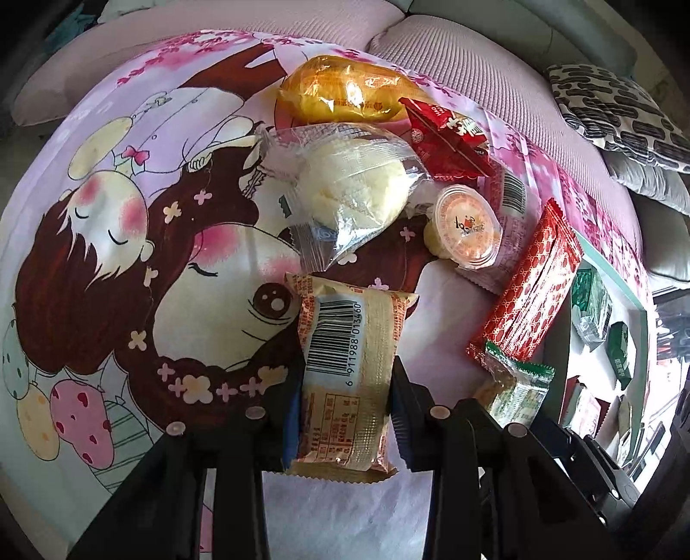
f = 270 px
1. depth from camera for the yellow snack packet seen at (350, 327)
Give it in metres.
0.101 metres.
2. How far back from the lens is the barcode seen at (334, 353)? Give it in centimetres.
9.7 centimetres or so.
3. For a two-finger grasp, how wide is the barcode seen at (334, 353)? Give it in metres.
I'd estimate 0.019 metres.
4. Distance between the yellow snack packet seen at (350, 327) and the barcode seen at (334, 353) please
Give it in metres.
Looks like 0.012 metres.
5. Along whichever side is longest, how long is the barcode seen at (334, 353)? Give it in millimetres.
It's about 30 millimetres long.
